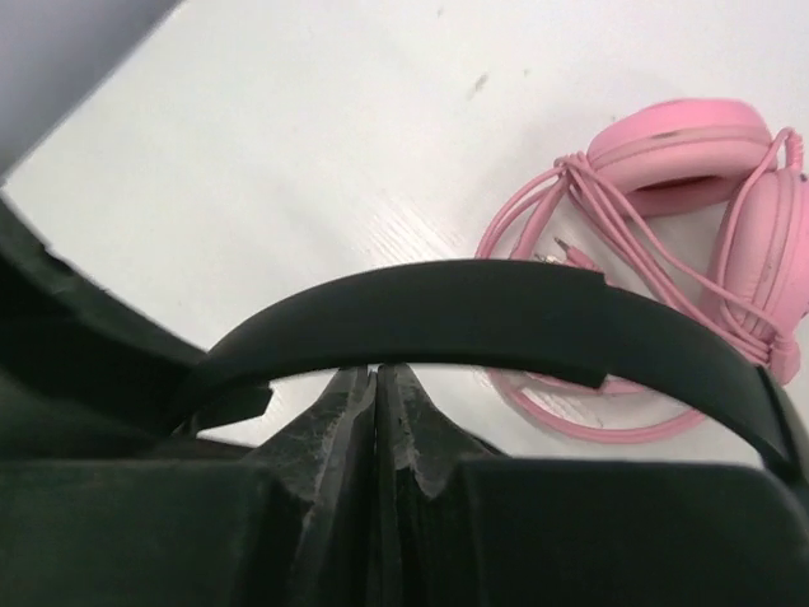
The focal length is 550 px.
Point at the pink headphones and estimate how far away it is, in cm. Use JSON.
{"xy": [683, 158], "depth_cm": 29.4}
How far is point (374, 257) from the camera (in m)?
0.420
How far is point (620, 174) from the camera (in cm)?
31.4
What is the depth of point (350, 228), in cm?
42.8
